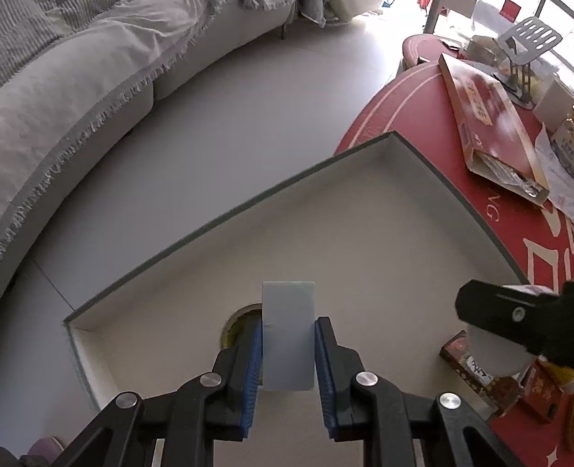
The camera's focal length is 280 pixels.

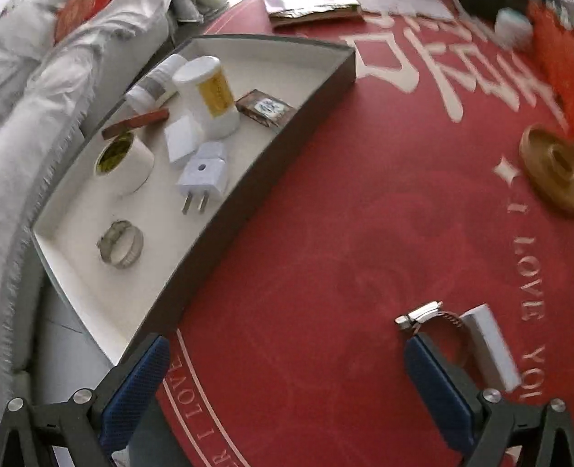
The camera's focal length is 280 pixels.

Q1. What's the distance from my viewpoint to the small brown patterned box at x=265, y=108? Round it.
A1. 20 cm

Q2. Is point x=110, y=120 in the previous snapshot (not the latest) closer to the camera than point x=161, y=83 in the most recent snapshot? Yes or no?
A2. No

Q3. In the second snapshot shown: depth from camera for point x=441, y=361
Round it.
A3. 8 cm

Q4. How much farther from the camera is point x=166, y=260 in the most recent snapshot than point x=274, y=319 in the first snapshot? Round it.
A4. 6 cm

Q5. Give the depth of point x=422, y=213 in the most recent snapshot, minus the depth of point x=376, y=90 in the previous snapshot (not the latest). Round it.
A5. -89 cm

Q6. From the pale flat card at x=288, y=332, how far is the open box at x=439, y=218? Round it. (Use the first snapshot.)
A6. 16 cm

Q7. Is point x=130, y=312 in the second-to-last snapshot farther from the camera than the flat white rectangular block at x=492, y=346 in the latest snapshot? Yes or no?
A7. Yes

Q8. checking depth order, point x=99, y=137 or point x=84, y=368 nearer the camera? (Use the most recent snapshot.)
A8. Point x=99, y=137

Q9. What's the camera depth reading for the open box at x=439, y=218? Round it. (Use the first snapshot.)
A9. 20 cm

